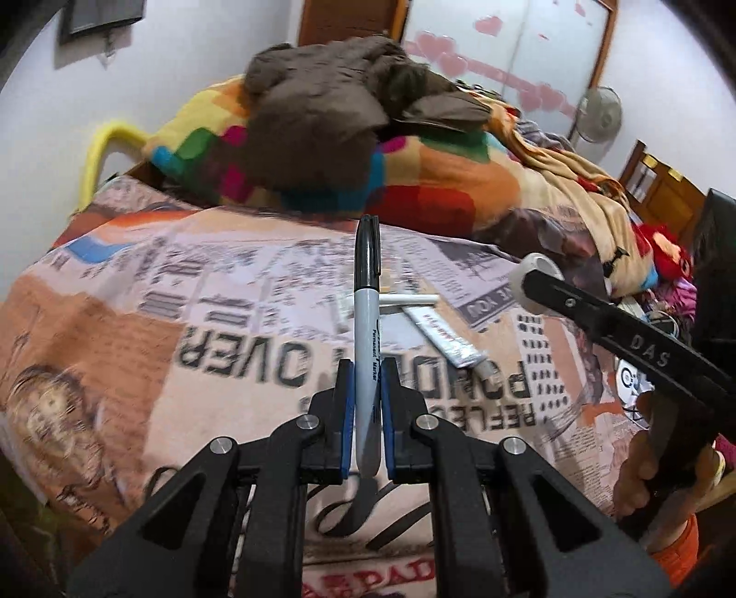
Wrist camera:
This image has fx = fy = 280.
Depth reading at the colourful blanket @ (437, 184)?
~41.0 cm

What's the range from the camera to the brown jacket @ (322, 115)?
~27.4 cm

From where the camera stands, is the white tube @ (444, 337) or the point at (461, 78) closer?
the white tube @ (444, 337)

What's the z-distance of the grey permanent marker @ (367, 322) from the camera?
~12.5 cm

